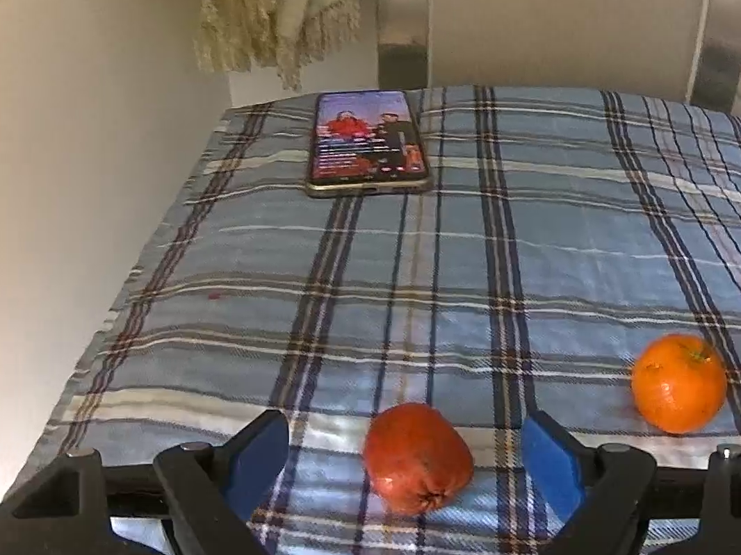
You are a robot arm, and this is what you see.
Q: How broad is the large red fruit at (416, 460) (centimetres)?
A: 3.1 centimetres
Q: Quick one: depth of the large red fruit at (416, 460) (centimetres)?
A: 14.9 centimetres
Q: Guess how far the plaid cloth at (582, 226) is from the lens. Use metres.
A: 0.289 metres
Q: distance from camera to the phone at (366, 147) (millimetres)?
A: 345 millimetres
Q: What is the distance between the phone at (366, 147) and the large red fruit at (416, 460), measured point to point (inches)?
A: 9.9 inches
